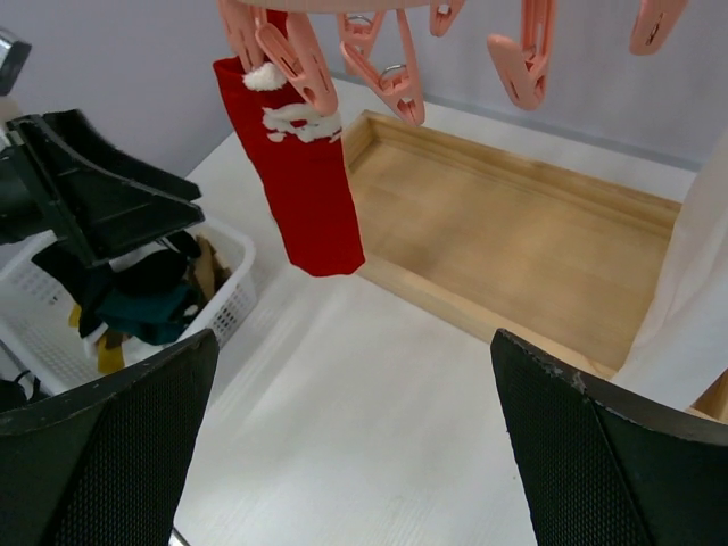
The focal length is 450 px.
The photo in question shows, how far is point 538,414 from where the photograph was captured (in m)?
0.112

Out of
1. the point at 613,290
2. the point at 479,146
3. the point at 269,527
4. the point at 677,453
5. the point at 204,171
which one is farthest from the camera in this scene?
the point at 204,171

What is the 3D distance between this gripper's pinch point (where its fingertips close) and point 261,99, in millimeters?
200

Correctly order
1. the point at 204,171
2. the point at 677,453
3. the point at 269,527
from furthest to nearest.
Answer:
1. the point at 204,171
2. the point at 269,527
3. the point at 677,453

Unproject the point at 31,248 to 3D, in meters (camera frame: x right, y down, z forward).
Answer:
(-0.473, -0.040, 0.626)

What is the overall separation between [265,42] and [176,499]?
0.232 metres

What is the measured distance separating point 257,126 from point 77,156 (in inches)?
4.60

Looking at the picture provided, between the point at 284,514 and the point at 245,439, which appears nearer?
the point at 284,514

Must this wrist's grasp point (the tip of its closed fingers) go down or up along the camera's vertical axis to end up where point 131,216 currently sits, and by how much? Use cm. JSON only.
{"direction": "up", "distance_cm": 6.2}

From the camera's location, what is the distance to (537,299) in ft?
1.703

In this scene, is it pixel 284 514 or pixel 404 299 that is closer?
pixel 284 514

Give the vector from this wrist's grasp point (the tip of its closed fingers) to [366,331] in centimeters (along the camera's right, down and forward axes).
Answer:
(0.7, 4.8, 40.4)

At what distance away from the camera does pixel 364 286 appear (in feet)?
1.934

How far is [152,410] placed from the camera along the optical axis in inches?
4.03

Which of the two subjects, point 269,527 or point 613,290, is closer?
point 269,527

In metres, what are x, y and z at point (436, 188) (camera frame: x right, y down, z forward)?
(0.105, -0.128, 0.646)

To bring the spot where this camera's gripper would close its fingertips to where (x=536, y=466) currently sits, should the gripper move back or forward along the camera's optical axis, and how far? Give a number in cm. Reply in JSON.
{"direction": "back", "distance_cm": 3.6}

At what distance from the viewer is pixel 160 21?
0.729 metres

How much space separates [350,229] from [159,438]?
12.13 inches

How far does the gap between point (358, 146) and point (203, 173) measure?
297mm

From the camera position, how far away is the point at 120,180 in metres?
0.299

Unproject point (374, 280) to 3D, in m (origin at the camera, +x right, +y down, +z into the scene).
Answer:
(0.014, 0.005, 0.576)

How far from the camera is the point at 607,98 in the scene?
599 mm

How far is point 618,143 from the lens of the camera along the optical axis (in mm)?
631

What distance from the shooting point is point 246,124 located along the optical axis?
30.3 centimetres

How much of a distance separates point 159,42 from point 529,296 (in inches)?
28.12

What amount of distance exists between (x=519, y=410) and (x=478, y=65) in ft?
2.234
